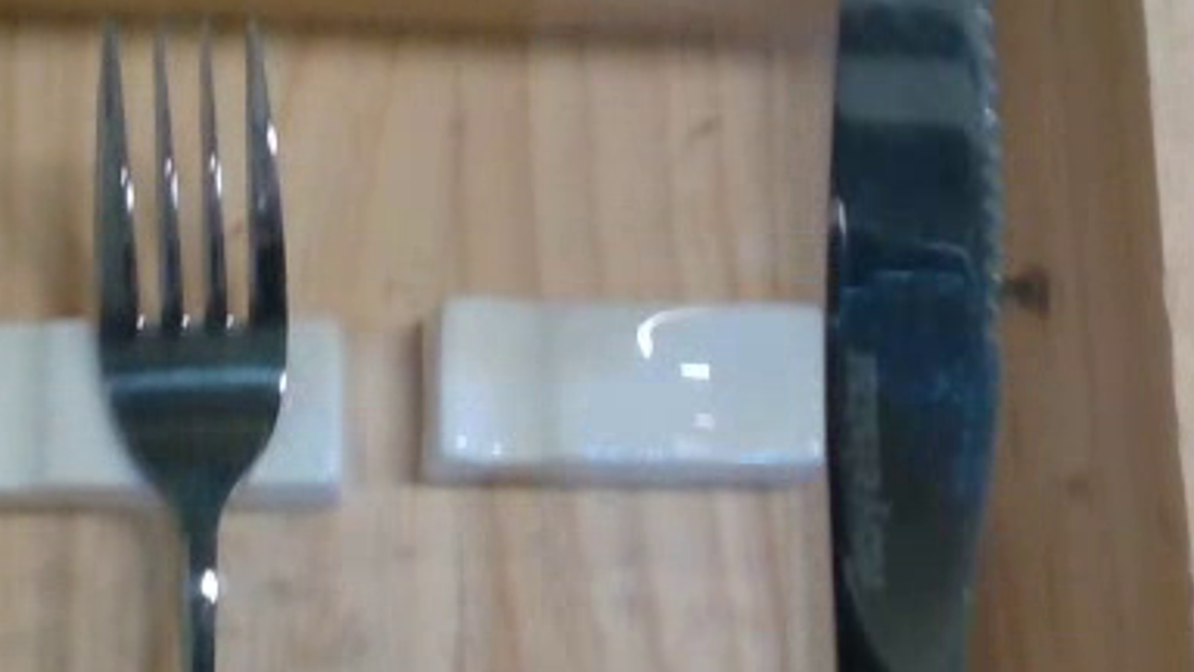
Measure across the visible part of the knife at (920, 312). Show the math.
Actual size ≈ 1.5 cm
Opposite edges: (828, 312), (996, 312)
Size in pixels = 996 − 828 = 168 px
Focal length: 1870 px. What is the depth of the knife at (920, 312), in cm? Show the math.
Distance = focal length × actual size / size in pixels = 1870 × 1.5 / 168 = 16.7 cm
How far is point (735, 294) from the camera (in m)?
0.38
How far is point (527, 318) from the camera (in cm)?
35.2
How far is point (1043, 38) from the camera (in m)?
0.33
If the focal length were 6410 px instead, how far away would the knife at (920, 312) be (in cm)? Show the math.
Distance = focal length × actual size / size in pixels = 6410 × 1.5 / 168 = 57.2 cm
